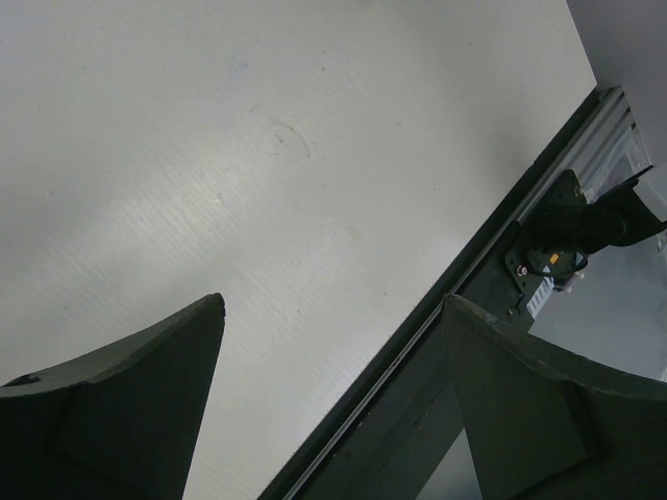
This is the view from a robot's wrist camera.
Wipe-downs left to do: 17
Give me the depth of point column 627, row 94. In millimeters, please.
664 mm
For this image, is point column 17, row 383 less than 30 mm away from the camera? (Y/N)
N
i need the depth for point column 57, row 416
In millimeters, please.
62 mm
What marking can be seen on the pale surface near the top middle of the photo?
A small, faint curved scuff
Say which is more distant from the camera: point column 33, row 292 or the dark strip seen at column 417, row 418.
the dark strip seen at column 417, row 418
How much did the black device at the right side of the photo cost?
The photo can't show what the device cost, so I can't tell.
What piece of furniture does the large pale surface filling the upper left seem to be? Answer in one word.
Table
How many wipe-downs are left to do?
There are 17 wipe-downs left to do.
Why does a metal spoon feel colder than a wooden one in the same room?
Metal conducts heat away from your hand faster than wood does.
